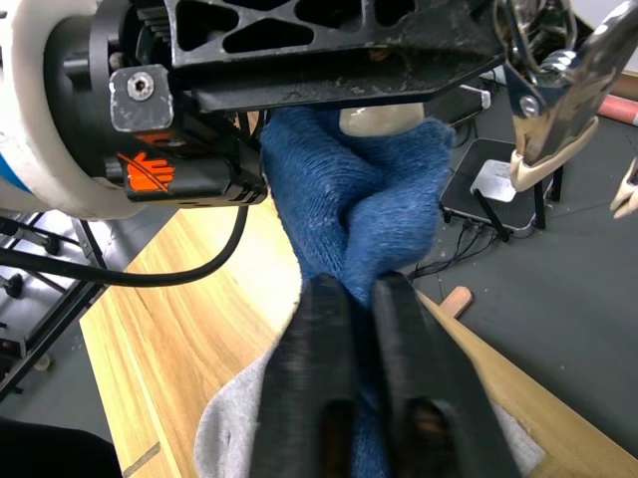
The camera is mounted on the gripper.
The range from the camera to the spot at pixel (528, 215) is 91.5 cm.
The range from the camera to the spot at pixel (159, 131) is 8.2 cm.
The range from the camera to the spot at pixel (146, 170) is 9.3 cm.
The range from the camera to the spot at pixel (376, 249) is 8.9 cm.
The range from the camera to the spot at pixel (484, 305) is 88.9 cm.
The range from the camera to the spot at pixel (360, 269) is 9.0 cm.
